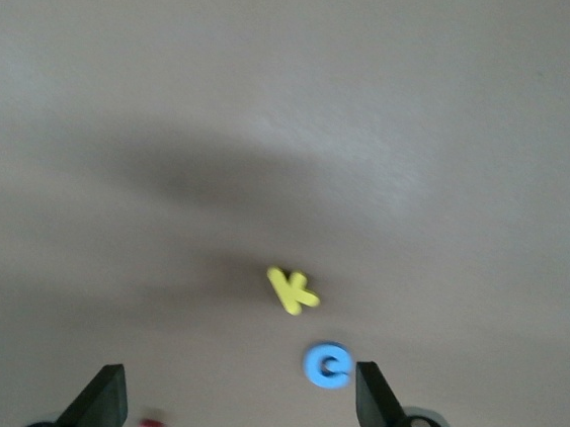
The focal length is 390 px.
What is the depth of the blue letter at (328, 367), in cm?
27.4
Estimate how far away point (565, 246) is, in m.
0.250
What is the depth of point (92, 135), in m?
0.251
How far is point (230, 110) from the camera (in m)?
0.244
